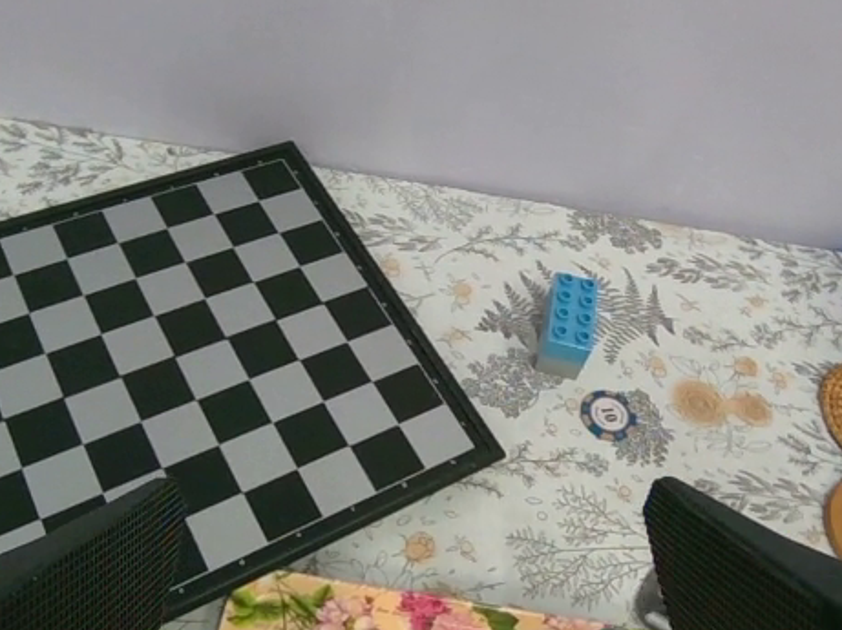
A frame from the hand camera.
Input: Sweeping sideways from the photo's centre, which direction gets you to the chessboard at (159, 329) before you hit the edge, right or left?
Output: Left.
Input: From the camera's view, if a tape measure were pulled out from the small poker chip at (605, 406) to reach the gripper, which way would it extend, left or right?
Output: Left.
